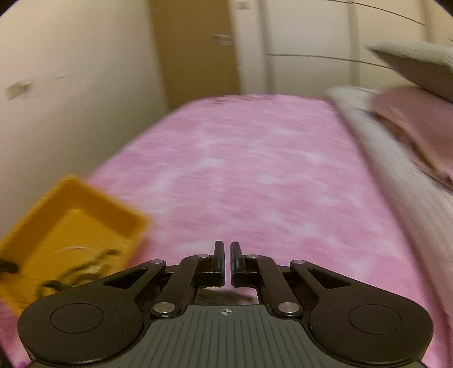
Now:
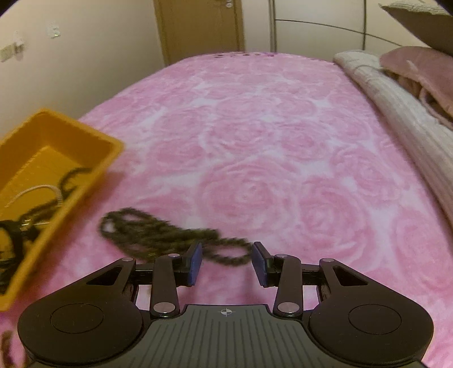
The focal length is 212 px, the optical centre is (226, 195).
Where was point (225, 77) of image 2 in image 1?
[226, 130]
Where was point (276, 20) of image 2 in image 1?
[269, 55]
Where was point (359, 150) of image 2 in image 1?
[344, 204]
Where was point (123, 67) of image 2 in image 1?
[126, 107]
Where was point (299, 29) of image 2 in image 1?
[292, 62]
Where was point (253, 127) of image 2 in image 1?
[254, 191]
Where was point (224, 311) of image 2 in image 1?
on the gripper
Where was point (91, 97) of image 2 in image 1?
[97, 139]
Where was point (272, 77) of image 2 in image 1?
[269, 128]
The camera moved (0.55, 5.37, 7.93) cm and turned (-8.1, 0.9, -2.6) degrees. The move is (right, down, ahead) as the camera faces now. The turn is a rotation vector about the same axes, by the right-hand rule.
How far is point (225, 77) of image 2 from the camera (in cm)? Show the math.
In image 1: (226, 130)
Lens distortion: too large to triangulate
Estimated depth: about 62.8 cm
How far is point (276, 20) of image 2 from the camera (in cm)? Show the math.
In image 1: (269, 55)
Lens distortion: too large to triangulate
Estimated depth: about 144.6 cm
